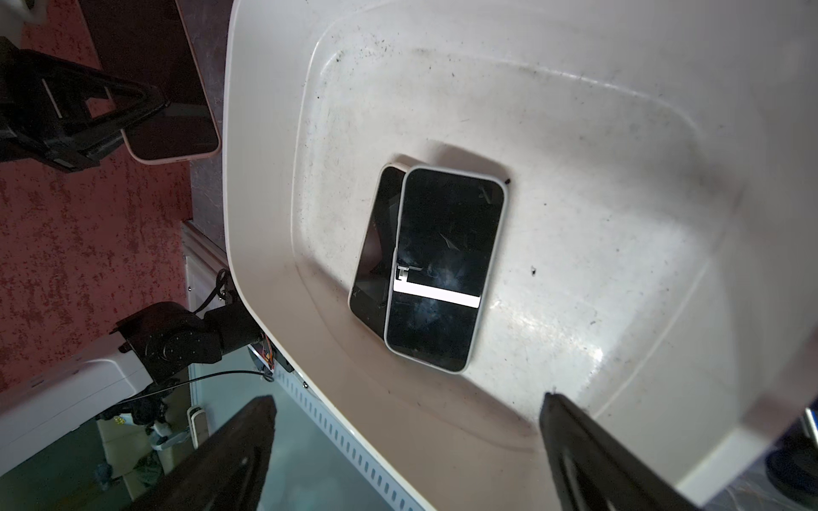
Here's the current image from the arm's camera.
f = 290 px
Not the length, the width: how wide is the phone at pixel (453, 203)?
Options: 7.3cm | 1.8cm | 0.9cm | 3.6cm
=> 7.3cm
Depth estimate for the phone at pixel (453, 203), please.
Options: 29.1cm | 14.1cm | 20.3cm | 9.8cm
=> 20.3cm
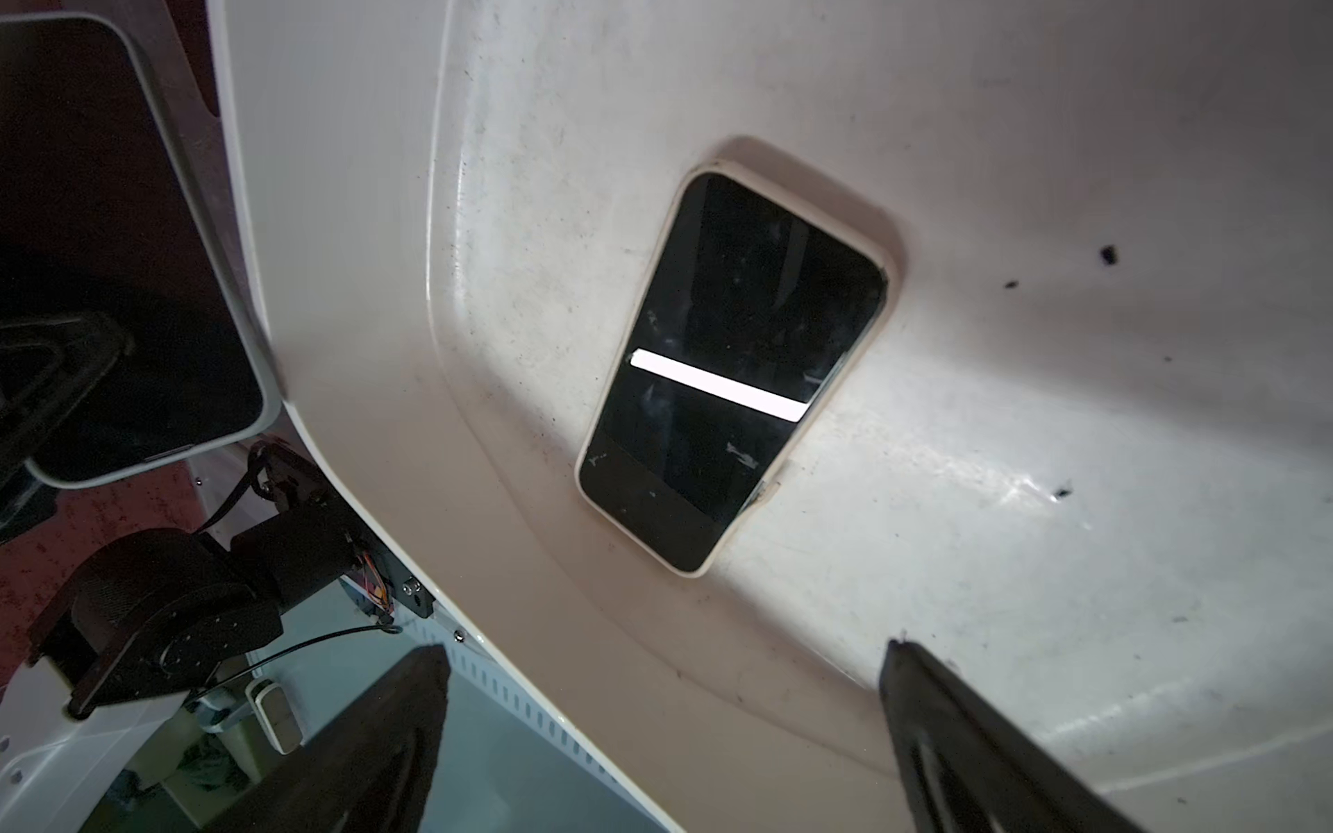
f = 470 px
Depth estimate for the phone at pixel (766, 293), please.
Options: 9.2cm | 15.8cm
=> 15.8cm
